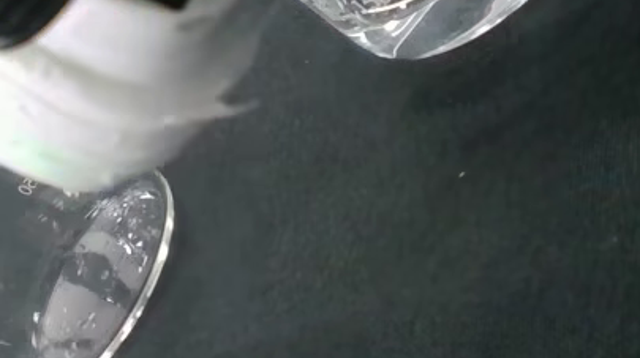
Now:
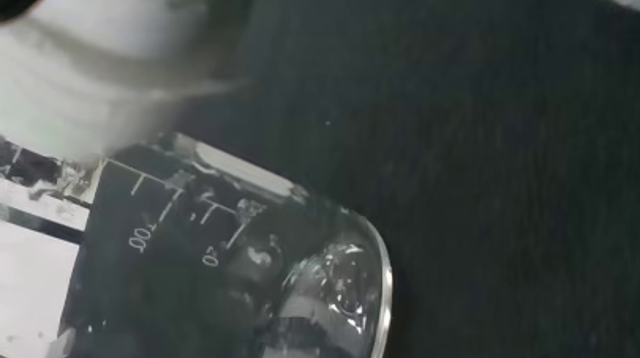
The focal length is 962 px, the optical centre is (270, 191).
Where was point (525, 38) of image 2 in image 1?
[298, 51]
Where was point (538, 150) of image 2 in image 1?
[291, 138]
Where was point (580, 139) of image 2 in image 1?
[319, 134]
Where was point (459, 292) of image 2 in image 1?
[219, 236]
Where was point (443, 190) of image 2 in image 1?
[222, 158]
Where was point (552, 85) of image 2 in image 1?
[309, 91]
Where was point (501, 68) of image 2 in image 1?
[278, 71]
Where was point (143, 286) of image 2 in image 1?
out of view
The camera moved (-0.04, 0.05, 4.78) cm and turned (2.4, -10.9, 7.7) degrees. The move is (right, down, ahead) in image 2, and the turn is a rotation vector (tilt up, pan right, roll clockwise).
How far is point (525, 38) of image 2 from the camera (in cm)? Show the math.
Same point in image 1: (298, 51)
Lens distortion: small
With the camera's turn undone = (298, 51) rotated by (-2.4, 10.9, -7.7) degrees = (466, 74)
Parallax in x = 466 - 525 = -59 px
Pixels from centre = 466 - 270 = 196 px
Depth = (focal length * move right - pixels from centre * move ahead) / parallax = (962 * (-0.04) - 196 * 4.78) / (-59) = (-38.48 - 936.88) / (-59) = -975.36 / (-59) = 16.5 cm
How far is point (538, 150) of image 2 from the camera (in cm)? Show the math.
Same point in image 1: (291, 138)
Lens distortion: small
With the camera's turn undone = (291, 138) rotated by (-2.4, 10.9, -7.7) degrees = (472, 163)
Parallax in x = 472 - 538 = -66 px
Pixels from centre = 472 - 270 = 202 px
Depth = (focal length * move right - pixels from centre * move ahead) / parallax = (962 * (-0.04) - 202 * 4.78) / (-66) = (-38.48 - 965.56) / (-66) = -1004.04 / (-66) = 15.2 cm
